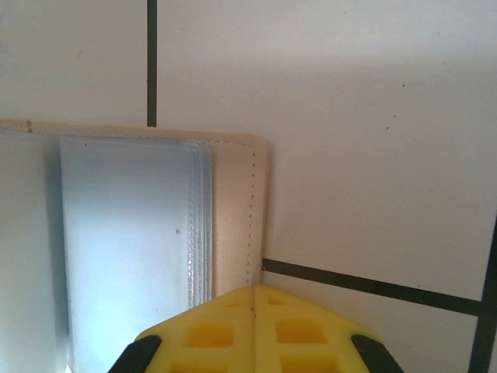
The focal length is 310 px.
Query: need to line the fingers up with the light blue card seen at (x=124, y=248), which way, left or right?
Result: My answer: left.
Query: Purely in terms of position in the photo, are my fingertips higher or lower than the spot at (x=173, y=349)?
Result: The fingertips are higher in the photo.
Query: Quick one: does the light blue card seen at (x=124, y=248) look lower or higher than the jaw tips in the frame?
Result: The light blue card seen at (x=124, y=248) is higher in the frame.
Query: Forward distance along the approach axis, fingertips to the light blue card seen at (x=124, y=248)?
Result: 17 mm in the pointing direction.
